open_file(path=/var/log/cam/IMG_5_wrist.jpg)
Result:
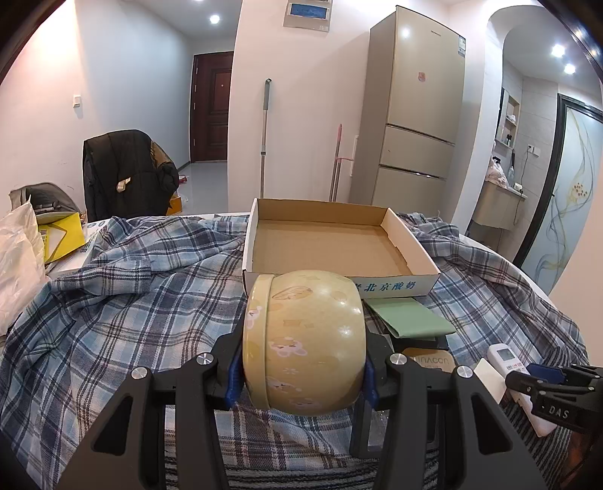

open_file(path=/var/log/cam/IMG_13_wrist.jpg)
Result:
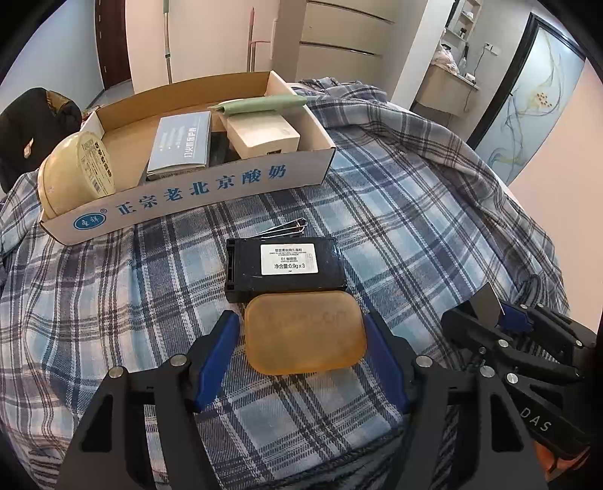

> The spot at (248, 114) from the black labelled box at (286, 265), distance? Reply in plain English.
The Euclidean distance from the spot at (248, 114) to the black labelled box at (286, 265) measures 133 millimetres.
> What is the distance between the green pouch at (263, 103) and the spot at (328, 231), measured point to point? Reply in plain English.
A straight line from the green pouch at (263, 103) to the spot at (328, 231) would be 113 millimetres long.
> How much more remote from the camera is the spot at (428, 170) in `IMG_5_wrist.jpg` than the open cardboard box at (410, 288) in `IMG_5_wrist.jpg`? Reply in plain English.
From the camera, the spot at (428, 170) in `IMG_5_wrist.jpg` is more distant than the open cardboard box at (410, 288) in `IMG_5_wrist.jpg` by 946 millimetres.
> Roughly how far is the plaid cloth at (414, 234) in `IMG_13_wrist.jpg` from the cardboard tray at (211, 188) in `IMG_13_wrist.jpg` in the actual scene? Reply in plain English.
The cardboard tray at (211, 188) in `IMG_13_wrist.jpg` lies at a distance from the plaid cloth at (414, 234) in `IMG_13_wrist.jpg` of about 162 millimetres.
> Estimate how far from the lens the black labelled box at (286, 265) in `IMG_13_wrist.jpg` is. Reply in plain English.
The range from the camera to the black labelled box at (286, 265) in `IMG_13_wrist.jpg` is 125 millimetres.
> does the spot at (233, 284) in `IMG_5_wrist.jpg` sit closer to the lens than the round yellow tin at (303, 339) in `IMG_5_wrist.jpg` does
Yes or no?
No.
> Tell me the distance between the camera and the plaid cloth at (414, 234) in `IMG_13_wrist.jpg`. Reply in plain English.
The camera sees the plaid cloth at (414, 234) in `IMG_13_wrist.jpg` at a depth of 178 millimetres.
